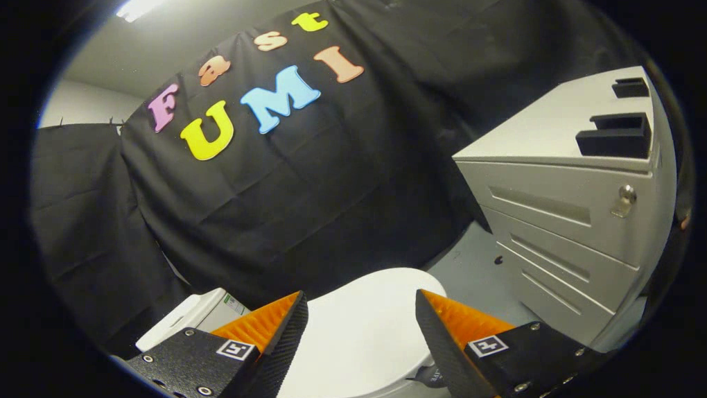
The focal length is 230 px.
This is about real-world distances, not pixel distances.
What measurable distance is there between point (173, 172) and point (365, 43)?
1339 mm

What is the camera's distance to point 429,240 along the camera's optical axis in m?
1.203

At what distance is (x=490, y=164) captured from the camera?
12.32 inches

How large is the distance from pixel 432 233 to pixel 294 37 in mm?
1551

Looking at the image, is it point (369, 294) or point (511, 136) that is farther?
point (369, 294)

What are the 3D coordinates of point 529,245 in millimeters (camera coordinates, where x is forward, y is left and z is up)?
(331, -337, -102)

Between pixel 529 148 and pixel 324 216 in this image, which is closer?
pixel 529 148

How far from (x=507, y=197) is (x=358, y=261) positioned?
36.46 inches

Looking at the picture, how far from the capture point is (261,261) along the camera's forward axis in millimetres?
1053

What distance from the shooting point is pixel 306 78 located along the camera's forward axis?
1.013 m

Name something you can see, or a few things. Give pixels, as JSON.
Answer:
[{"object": "toilet lid", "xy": [358, 338]}, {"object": "lock", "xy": [624, 200]}]

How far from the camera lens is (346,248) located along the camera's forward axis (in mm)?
1120

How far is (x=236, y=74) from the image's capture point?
97.6 cm

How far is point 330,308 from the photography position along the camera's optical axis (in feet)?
1.500

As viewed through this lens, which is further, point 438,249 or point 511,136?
point 438,249

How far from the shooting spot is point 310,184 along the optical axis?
1067 mm

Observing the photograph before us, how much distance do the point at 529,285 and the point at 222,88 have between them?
163.5 centimetres

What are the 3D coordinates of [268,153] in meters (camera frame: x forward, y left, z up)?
(1.032, 0.414, 0.252)
